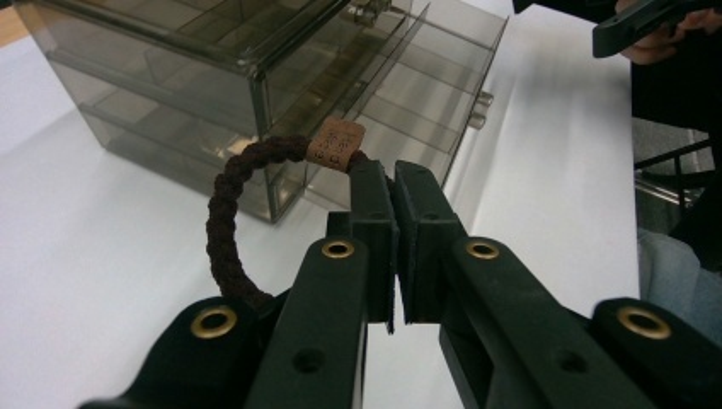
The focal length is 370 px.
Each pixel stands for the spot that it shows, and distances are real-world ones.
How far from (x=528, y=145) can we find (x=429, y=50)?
148mm

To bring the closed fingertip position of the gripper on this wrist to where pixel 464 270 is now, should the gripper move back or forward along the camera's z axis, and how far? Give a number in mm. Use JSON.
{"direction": "back", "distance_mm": 43}

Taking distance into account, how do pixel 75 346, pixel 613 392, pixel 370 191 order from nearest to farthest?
pixel 613 392
pixel 370 191
pixel 75 346

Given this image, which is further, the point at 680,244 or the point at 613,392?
the point at 680,244

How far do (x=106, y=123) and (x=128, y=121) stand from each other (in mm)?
23

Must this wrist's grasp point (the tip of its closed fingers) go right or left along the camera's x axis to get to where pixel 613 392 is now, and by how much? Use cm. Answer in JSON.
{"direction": "right", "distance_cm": 2.0}

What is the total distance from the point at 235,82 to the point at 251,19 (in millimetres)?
94

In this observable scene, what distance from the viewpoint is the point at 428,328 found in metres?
0.20

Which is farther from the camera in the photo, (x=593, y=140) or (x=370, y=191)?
(x=593, y=140)

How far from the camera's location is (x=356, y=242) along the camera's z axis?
75 millimetres

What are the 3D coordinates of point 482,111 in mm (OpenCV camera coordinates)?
(81, -62, 246)

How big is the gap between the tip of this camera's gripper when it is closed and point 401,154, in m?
0.17

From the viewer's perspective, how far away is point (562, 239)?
24.3 cm

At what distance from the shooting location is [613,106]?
347 mm

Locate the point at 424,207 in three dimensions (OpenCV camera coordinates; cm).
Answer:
(1.5, 0.1, 8.7)

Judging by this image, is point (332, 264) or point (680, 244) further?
point (680, 244)

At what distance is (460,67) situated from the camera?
36.1cm

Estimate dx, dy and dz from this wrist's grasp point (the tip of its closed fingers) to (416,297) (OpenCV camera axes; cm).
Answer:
(0.3, 1.9, -2.7)

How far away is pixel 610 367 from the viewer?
0.153ft

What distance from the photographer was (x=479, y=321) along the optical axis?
6.2 centimetres

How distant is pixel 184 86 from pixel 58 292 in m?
0.12

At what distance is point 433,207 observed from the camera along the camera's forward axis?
0.09m

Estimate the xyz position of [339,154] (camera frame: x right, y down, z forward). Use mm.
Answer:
(-7, -17, 125)

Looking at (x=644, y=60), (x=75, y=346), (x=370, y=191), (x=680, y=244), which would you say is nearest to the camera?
(x=370, y=191)

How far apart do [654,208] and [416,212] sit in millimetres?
1398

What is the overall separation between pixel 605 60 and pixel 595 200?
227 mm

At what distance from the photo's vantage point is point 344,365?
48 millimetres
